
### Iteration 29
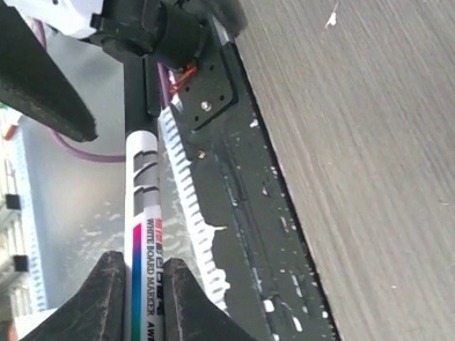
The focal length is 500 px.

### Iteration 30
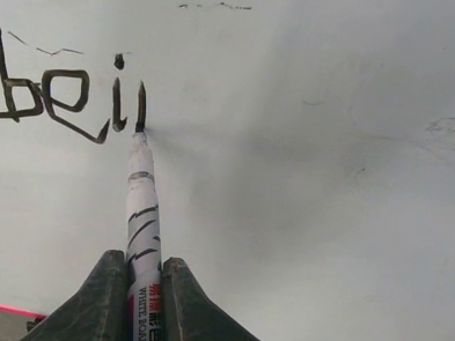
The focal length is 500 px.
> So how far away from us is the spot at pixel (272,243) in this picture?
22.3 cm
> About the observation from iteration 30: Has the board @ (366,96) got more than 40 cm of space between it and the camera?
No
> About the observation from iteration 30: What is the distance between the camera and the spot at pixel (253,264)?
23.9 cm
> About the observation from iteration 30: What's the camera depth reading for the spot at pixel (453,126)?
16.0 cm
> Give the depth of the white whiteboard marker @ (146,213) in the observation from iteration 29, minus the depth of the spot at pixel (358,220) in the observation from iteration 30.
-6.5 cm
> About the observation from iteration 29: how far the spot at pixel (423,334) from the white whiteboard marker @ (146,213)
31.7 cm
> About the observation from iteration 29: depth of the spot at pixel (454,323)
36.9 cm
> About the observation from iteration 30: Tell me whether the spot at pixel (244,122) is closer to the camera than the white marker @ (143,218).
No
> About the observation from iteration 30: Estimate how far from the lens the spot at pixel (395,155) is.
17.2 cm
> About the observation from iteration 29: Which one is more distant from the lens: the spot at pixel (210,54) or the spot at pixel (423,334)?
The spot at pixel (210,54)
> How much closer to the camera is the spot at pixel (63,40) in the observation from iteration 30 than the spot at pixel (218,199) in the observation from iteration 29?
37.7 cm
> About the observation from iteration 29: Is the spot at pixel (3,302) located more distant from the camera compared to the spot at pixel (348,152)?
Yes
